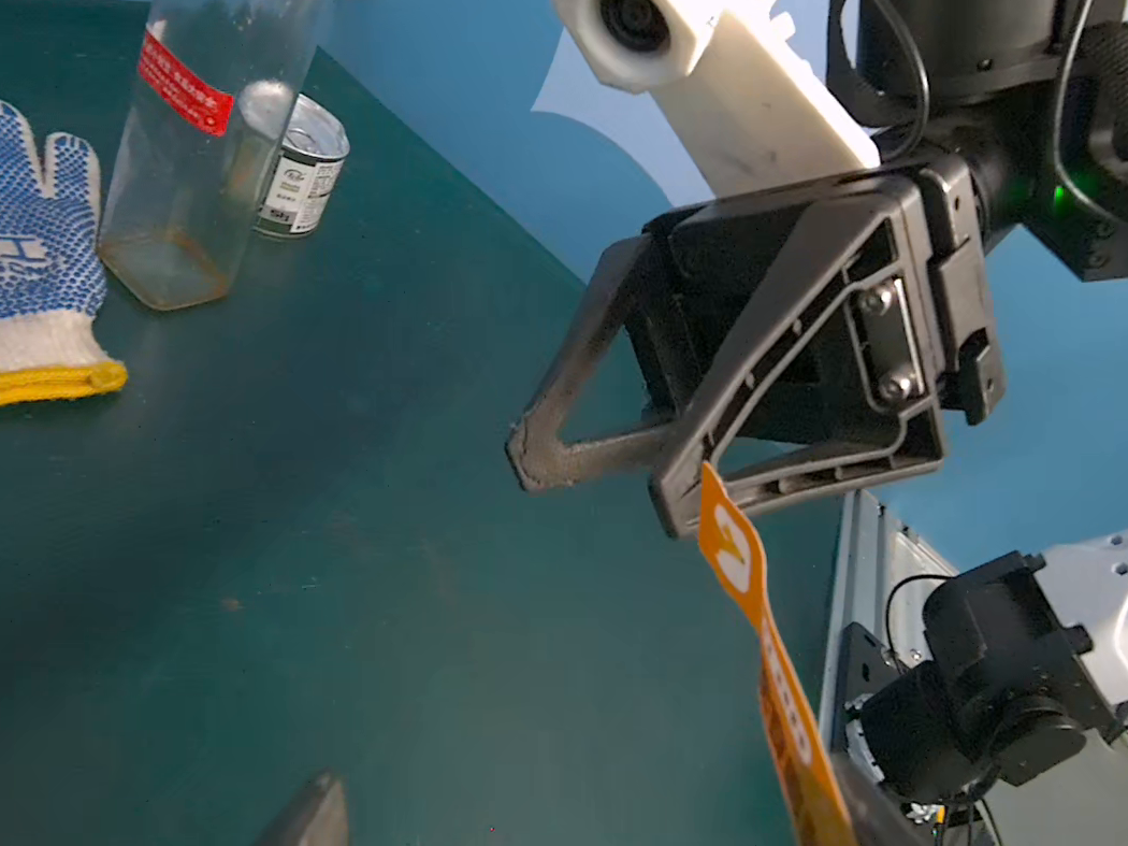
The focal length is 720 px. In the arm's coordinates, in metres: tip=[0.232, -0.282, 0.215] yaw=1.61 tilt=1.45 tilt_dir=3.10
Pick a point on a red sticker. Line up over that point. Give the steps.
Red sticker: at (186, 84)
Where the gripper would land: below the image
Offset right in the image ≈ -0.151 m
Offset up in the image ≈ 0.272 m
Image right, in the arm's axes = (cos(yaw), sin(yaw)) = (cos(1.61), sin(1.61)) = (-0.039, 0.999)
Image up, in the arm's axes = (-sin(yaw), cos(yaw)) = (-0.999, -0.039)
Move = offset right × image right + offset up × image up = -0.151 × (-0.039, 0.999) + 0.272 × (-0.999, -0.039) = (-0.266, -0.161) m
Goal = tip + move = (0.232, -0.282) + (-0.266, -0.161) = (-0.034, -0.443) m
Distance to move = √((-0.266)² + (-0.161)²) = 0.311 m
Lined up already (within 0.02 m)? 0.311 ≥ 0.02, so no
